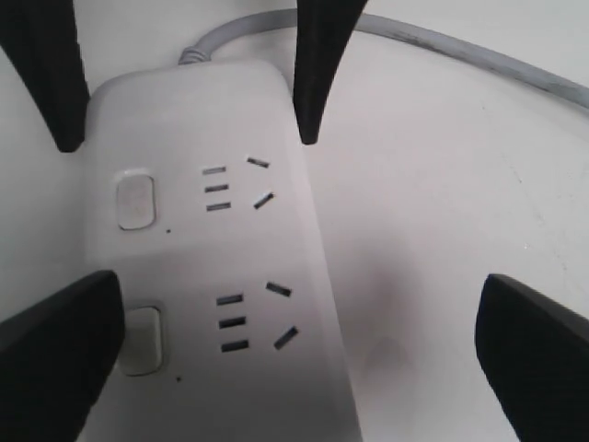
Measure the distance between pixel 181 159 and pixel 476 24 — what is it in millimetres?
141

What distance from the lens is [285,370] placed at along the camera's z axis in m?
0.12

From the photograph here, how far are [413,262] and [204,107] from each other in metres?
0.09

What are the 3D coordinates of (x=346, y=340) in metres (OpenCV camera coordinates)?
(0.017, 0.046, 0.148)

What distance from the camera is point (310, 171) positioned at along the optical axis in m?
0.17

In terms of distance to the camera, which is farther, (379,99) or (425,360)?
(379,99)

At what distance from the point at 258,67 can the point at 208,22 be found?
0.06 metres

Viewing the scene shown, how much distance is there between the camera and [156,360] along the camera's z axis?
4.55 inches

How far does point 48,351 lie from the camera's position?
0.09 metres

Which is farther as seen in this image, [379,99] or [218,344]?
[379,99]

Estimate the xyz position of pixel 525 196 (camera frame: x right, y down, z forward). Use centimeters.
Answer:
(8.5, -0.1, 16.7)

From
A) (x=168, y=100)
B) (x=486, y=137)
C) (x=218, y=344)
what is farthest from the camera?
(x=486, y=137)

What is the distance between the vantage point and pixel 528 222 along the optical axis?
163 mm

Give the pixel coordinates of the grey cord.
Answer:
[460,55]

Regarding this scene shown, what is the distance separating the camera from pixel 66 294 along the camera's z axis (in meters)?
0.10

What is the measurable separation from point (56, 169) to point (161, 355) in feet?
0.29

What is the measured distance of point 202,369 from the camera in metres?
0.12

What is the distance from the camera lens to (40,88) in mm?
133
